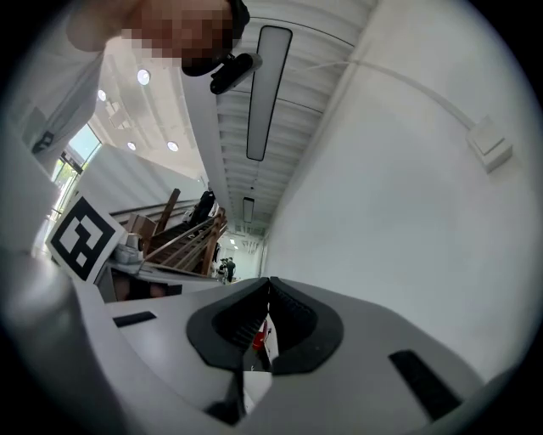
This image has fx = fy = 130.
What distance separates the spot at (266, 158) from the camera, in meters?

1.713 meters.

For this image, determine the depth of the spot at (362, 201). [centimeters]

47.1 centimeters.

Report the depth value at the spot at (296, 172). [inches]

66.7 inches.

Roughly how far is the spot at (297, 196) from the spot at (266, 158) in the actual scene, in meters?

0.735 meters.

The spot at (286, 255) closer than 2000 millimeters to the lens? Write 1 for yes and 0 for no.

1

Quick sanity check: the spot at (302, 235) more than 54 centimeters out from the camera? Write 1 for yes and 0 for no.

1

